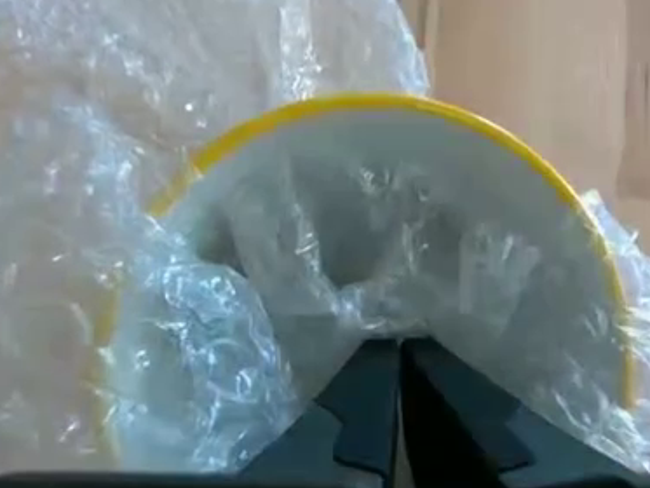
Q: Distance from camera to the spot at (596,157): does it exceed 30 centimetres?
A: nope
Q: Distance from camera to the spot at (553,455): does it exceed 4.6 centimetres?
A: yep
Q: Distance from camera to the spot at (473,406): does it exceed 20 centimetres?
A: nope
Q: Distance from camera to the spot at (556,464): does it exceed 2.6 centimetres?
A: yep
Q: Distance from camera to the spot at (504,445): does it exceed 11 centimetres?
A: nope
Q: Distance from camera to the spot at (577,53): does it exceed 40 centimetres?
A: nope
